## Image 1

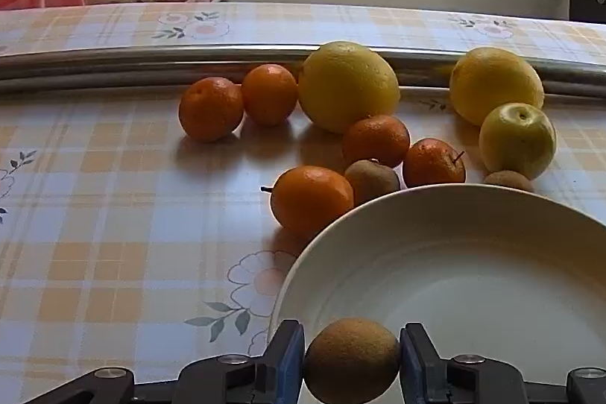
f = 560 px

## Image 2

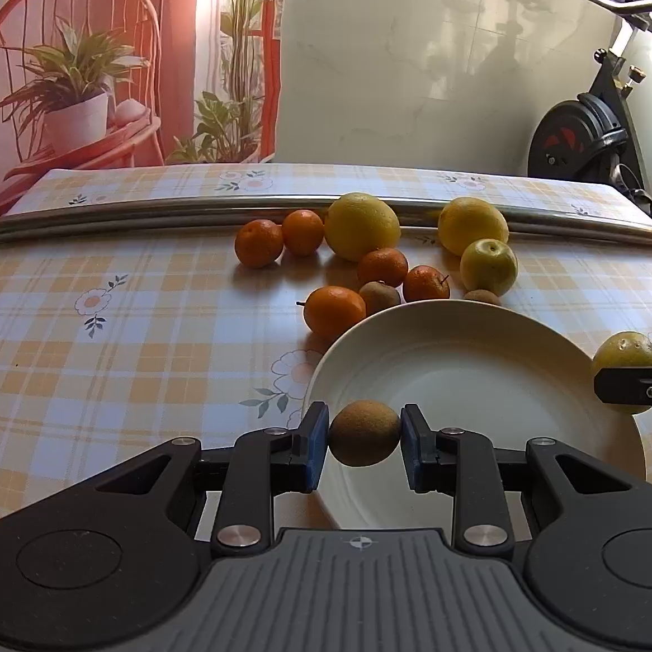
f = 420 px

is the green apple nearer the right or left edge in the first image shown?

Right

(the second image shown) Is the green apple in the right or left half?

Right

